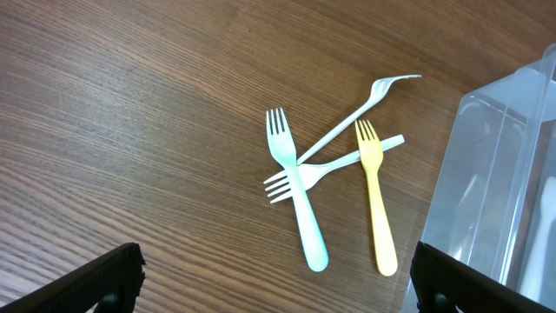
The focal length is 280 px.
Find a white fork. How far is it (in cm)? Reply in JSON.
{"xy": [279, 135], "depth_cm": 27.1}
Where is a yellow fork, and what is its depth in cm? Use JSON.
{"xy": [367, 138], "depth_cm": 29.2}
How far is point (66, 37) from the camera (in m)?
0.246
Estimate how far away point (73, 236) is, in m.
0.228
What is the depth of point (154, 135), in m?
0.252
